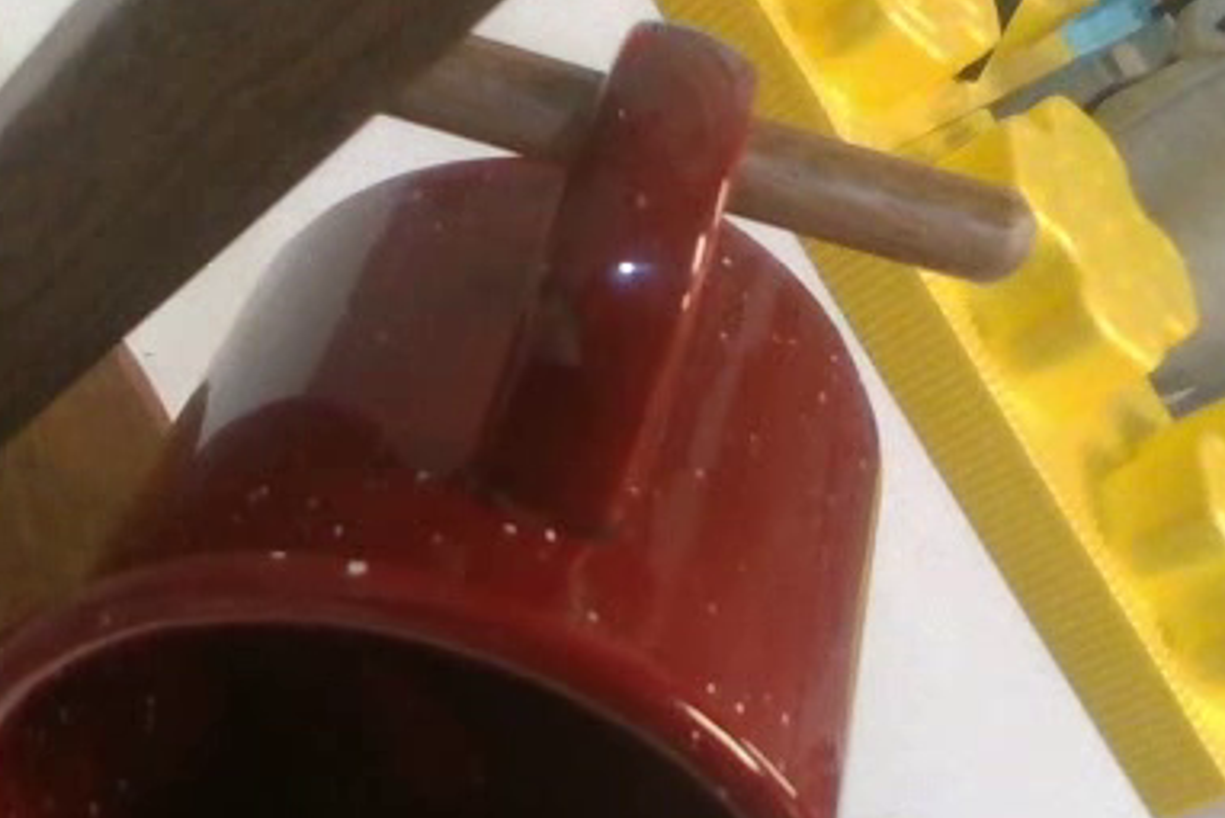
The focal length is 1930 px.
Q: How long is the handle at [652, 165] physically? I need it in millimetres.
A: About 43 millimetres.
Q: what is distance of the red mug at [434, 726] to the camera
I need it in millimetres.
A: About 237 millimetres.
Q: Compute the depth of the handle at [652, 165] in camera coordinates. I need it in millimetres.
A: About 156 millimetres.
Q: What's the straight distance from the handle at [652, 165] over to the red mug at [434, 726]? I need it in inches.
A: About 4 inches.
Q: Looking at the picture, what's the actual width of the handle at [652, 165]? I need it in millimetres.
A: About 13 millimetres.
